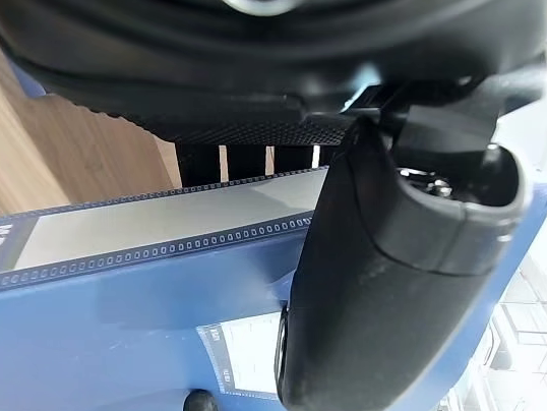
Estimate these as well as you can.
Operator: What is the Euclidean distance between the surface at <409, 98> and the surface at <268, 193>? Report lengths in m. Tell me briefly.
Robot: Estimated: 0.060m.
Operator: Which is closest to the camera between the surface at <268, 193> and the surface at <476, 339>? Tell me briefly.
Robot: Going with the surface at <268, 193>.
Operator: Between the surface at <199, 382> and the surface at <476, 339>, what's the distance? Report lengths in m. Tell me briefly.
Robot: Somewhere around 0.121m.
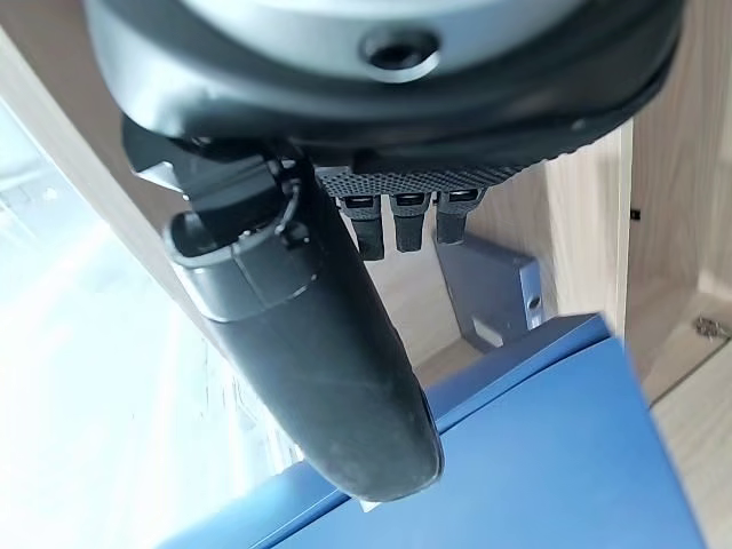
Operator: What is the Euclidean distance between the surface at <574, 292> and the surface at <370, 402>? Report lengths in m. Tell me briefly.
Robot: Estimated: 0.390m.
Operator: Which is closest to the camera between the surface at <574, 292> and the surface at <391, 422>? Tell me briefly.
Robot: Going with the surface at <391, 422>.
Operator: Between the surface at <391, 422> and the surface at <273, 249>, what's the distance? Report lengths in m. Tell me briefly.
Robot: Somewhere around 0.044m.
